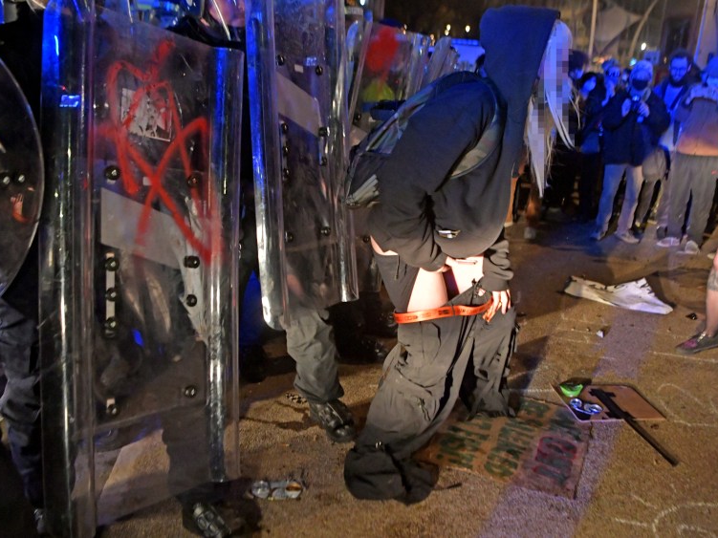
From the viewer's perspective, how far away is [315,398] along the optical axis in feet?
8.97

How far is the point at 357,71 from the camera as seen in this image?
9.92 ft

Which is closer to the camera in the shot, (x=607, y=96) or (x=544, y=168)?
(x=544, y=168)

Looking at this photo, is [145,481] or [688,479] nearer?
[145,481]

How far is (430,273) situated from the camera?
7.65 feet

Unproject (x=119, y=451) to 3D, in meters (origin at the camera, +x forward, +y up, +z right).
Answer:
(1.85, -0.61, -0.79)

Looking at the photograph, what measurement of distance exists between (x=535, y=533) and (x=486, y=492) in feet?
0.90

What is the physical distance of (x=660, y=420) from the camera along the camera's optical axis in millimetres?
2900

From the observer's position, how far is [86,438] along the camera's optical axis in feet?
5.53

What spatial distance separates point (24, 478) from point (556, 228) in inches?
265

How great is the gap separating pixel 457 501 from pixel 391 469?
31cm

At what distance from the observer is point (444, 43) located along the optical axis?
388 cm

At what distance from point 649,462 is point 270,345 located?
92.0 inches

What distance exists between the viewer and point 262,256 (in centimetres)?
215

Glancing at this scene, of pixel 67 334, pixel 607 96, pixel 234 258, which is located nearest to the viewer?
pixel 67 334

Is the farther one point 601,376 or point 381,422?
point 601,376

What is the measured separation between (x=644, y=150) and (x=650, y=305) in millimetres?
3102

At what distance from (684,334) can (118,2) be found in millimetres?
4097

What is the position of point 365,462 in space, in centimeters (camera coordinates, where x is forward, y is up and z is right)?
(233, -82, 3)

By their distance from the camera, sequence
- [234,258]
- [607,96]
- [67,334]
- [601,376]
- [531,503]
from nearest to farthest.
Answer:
1. [67,334]
2. [234,258]
3. [531,503]
4. [601,376]
5. [607,96]

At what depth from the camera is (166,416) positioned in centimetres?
191

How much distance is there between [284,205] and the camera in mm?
2264

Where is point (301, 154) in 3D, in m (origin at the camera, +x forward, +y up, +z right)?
(2.34, 0.49, -0.24)
